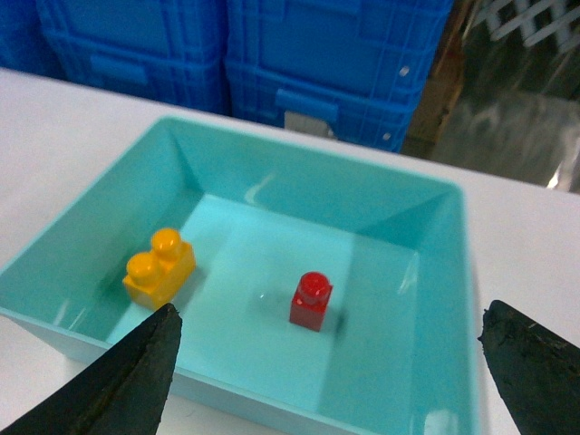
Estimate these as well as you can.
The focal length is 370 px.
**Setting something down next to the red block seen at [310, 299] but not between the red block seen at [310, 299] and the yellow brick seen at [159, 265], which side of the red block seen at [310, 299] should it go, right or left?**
Right

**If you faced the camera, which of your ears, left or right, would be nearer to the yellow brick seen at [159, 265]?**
Right

